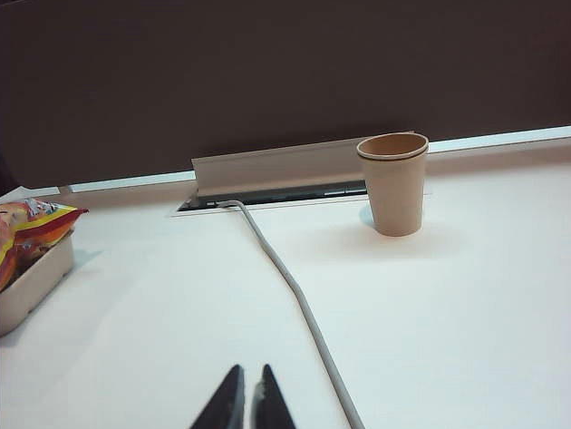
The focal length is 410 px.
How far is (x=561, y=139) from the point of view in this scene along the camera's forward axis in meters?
0.632

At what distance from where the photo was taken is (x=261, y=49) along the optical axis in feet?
2.068

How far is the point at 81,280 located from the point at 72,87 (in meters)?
0.382

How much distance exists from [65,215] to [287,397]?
0.361 metres

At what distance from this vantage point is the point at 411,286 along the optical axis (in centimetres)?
38.3

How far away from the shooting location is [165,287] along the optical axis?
46.2 cm

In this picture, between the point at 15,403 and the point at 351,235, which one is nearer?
the point at 15,403

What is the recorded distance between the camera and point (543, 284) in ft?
1.150

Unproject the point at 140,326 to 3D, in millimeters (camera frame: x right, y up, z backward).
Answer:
(-142, -110, -406)

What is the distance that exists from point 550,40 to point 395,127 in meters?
0.232

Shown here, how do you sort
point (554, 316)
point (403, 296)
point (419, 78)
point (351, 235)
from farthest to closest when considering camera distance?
point (419, 78), point (351, 235), point (403, 296), point (554, 316)

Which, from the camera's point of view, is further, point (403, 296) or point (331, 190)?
point (331, 190)

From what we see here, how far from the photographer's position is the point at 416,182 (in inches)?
17.30

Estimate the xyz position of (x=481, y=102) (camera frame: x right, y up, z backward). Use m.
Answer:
(0.293, 0.166, -0.615)

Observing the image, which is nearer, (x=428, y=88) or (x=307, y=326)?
(x=307, y=326)

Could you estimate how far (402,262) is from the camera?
0.419 meters

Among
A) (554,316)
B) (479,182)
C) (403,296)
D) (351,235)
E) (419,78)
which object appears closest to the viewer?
(554,316)

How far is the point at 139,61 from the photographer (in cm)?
67.4

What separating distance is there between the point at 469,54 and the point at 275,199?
0.346 metres

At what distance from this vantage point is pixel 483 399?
266 millimetres

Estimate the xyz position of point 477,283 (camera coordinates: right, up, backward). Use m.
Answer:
(0.171, -0.062, -0.368)

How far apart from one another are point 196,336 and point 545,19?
58.9 cm

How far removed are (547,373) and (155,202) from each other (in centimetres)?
61.3
